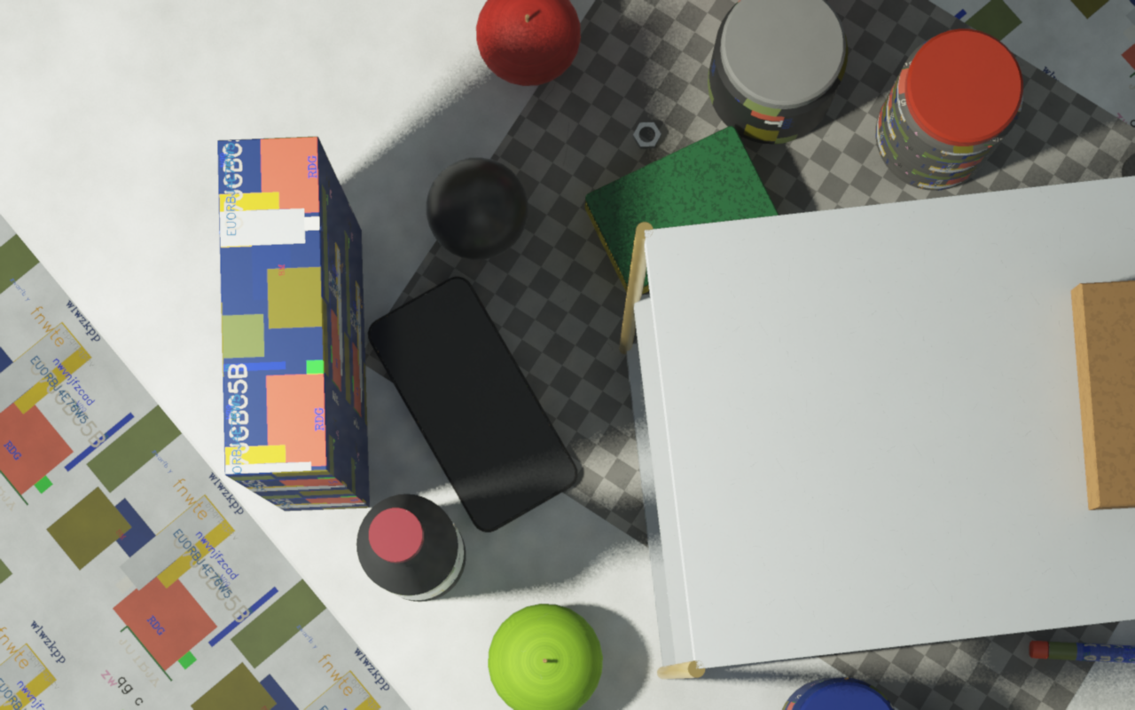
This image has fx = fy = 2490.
The longest visible dimension of the phone is 0.16 metres.
For the phone, the width is 0.08 metres.
The physical width of the jar at (x=949, y=109) comes out to 0.07 metres.
